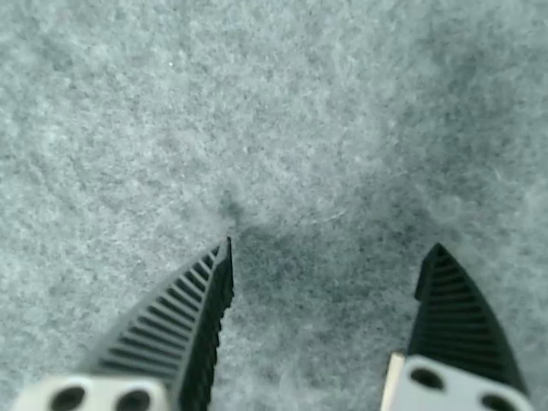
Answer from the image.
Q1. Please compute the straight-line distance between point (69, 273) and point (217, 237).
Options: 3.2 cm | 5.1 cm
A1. 5.1 cm

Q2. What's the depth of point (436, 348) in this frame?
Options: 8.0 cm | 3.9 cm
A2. 8.0 cm

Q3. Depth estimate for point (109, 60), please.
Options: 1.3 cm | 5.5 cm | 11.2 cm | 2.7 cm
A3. 11.2 cm

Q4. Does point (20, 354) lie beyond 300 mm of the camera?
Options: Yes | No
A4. No

